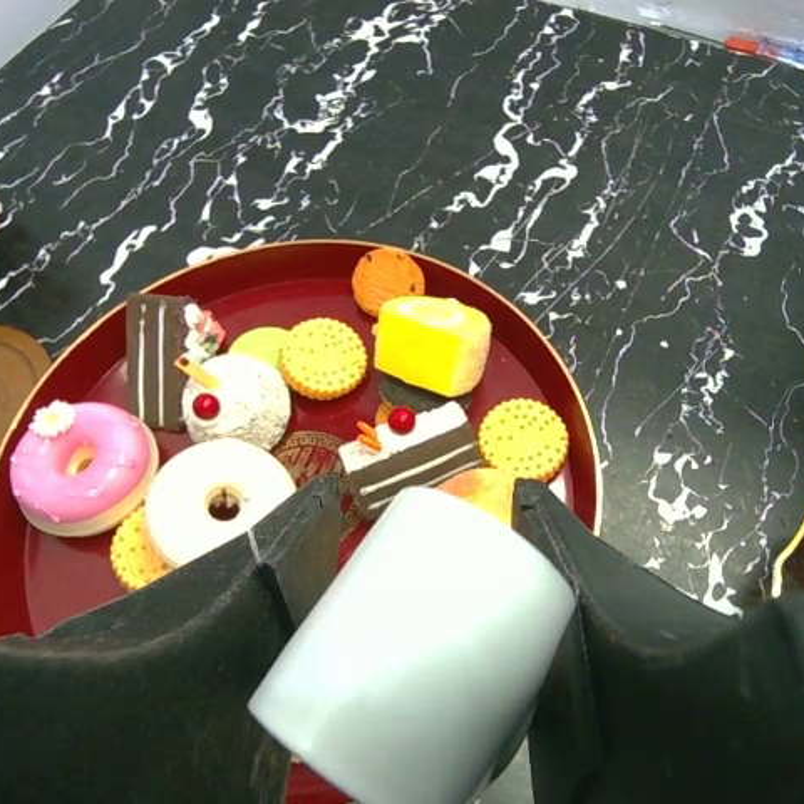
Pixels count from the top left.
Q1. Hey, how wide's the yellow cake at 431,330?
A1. I'd say 6.0cm.

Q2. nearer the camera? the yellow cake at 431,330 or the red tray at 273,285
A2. Going with the yellow cake.

